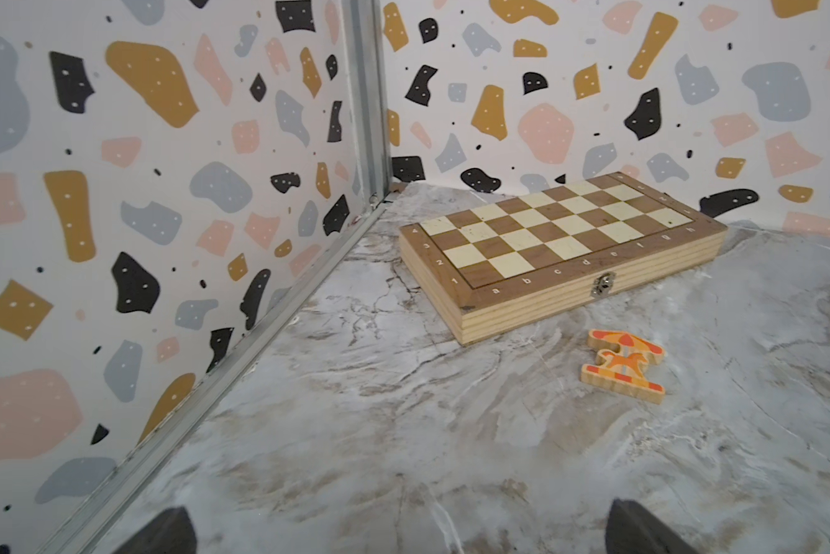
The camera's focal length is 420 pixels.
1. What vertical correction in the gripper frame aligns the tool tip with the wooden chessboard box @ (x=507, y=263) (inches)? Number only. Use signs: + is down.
1.4
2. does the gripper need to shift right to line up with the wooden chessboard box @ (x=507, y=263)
yes
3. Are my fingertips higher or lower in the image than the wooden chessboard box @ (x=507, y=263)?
lower
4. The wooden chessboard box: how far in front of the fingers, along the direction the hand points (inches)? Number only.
8.8
